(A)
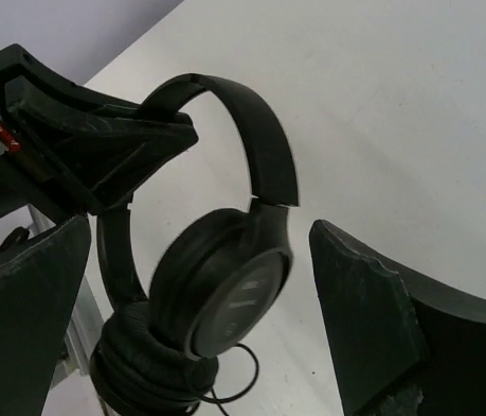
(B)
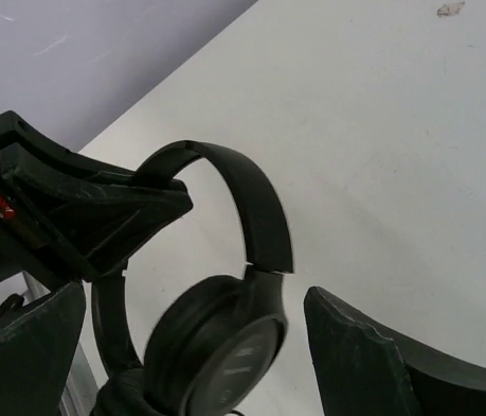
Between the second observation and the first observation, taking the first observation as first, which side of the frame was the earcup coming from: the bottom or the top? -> The top
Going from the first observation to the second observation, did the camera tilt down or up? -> Up
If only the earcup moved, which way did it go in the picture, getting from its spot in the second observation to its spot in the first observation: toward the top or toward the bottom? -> Toward the top
